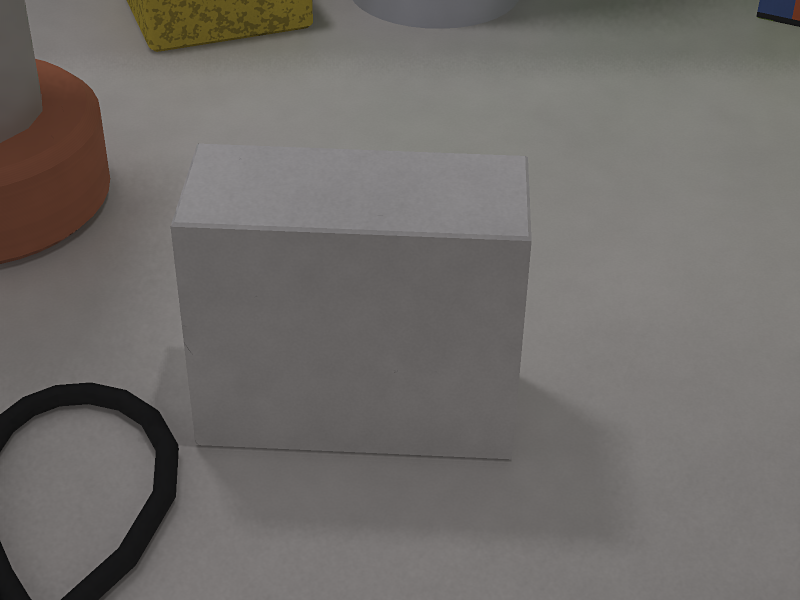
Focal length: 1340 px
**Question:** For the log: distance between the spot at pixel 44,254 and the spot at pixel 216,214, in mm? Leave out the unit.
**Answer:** 132

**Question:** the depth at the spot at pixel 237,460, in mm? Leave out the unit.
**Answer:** 363

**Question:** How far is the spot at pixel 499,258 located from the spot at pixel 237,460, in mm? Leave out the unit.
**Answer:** 96

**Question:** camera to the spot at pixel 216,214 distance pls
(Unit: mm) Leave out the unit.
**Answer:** 324

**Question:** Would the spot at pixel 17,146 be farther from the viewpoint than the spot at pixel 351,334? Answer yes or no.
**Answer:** yes

